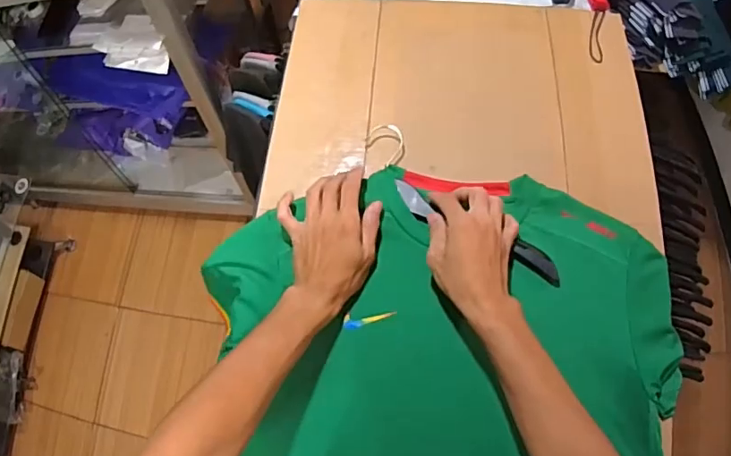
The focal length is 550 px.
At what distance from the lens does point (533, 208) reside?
0.64 m

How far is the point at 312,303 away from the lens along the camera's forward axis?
563 millimetres

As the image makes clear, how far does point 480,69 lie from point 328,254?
0.34 meters

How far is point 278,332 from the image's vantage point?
1.701ft

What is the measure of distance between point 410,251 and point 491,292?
0.12 m

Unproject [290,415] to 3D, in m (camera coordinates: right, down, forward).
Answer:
(-0.079, 0.206, 0.572)

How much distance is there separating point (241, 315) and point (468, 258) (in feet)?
0.87

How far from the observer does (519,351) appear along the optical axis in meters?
0.50

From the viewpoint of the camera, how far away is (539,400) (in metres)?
0.47

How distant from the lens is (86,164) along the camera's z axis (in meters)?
1.75

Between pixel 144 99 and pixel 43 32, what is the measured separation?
12.57 inches

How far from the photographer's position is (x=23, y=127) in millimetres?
1726

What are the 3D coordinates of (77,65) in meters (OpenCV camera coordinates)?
(-0.793, -0.442, 1.319)

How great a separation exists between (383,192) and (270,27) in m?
0.89

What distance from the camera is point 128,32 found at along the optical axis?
3.123 feet

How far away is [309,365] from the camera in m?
0.59

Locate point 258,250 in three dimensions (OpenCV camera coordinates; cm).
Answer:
(-12.4, 2.7, 63.0)

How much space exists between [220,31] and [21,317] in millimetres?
1083
